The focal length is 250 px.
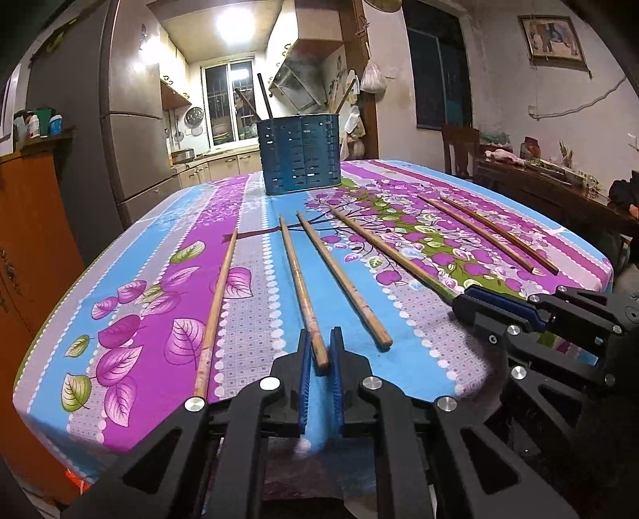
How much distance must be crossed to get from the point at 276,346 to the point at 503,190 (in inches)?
50.50

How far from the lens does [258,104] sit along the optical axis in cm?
297.3

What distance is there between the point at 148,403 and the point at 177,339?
0.052m

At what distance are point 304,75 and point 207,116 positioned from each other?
1.769 m

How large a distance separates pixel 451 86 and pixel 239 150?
2559 millimetres

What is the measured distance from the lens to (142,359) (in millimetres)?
125

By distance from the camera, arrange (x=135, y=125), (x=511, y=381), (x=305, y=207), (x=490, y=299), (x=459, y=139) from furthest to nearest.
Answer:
(x=459, y=139)
(x=135, y=125)
(x=305, y=207)
(x=490, y=299)
(x=511, y=381)

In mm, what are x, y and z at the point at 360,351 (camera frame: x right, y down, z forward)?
(22, 43, 127)

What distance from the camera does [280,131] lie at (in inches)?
14.54

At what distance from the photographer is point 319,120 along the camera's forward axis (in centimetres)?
37.2

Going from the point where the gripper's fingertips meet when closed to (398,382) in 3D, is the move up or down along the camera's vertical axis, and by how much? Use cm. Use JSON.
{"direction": "down", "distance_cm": 1.9}

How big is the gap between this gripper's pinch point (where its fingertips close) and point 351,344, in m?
0.019

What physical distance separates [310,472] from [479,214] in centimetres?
36.1

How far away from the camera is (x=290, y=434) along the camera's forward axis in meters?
0.063

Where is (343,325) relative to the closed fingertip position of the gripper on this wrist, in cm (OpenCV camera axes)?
(1.5, -0.3, 1.4)

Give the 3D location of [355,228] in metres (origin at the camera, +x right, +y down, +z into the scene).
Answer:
(0.040, -0.048, 0.263)

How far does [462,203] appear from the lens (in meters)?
0.333

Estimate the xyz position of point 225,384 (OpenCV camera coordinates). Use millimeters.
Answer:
(-49, 59, 113)

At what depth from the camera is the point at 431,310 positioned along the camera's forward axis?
148mm

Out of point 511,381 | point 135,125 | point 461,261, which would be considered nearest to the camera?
point 511,381

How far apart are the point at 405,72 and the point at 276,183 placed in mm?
1699

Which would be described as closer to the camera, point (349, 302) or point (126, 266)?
point (349, 302)

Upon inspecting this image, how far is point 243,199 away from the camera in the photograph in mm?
429

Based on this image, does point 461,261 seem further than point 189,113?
No

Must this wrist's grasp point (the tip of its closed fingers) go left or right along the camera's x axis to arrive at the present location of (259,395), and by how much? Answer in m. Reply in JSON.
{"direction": "left", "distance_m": 0.019}

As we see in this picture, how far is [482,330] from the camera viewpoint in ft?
0.358

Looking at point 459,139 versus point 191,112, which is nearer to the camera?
point 459,139
